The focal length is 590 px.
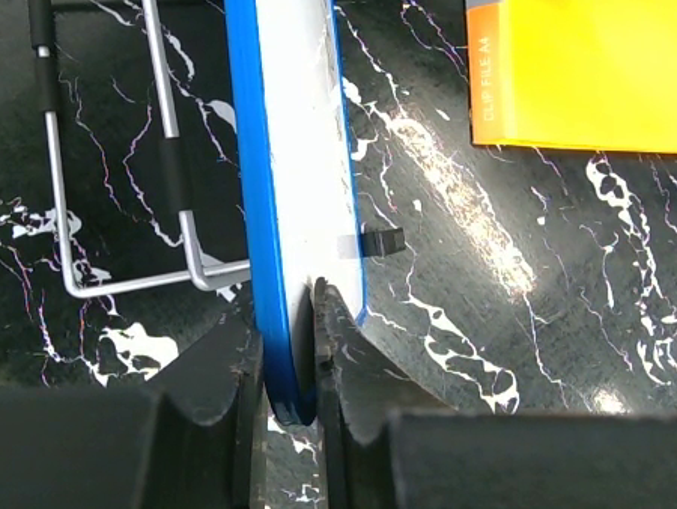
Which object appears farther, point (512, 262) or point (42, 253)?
point (512, 262)

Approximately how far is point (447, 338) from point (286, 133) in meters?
0.259

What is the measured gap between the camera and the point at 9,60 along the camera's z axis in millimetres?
270

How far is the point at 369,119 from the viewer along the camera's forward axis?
0.341 metres

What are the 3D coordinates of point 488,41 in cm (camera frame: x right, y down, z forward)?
(9.2, -13.2, 36.1)

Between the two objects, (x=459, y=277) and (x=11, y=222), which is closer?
(x=11, y=222)

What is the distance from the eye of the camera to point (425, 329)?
1.147ft

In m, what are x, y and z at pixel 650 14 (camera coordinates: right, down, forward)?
(0.214, -0.165, 0.403)

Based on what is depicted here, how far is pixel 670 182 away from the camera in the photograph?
0.427 metres

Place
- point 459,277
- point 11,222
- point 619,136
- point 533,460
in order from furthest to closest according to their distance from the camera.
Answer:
point 619,136 > point 459,277 > point 11,222 > point 533,460

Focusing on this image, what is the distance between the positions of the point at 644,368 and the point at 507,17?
250 mm

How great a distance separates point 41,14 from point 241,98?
9.11 inches

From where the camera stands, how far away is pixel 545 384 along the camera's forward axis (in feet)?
1.248

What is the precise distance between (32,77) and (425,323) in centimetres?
24.9

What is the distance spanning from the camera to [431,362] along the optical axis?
351 millimetres

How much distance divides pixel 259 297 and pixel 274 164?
0.97 inches

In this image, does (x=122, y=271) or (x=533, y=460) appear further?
(x=122, y=271)

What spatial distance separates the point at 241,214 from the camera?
1.020ft

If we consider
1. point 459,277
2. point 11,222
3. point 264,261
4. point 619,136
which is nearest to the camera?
point 264,261

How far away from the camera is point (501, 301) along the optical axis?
371 millimetres

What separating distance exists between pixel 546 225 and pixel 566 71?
0.098m

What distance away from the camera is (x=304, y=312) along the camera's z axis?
123 mm

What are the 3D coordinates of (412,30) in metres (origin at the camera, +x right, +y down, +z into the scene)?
(0.045, -0.137, 0.354)
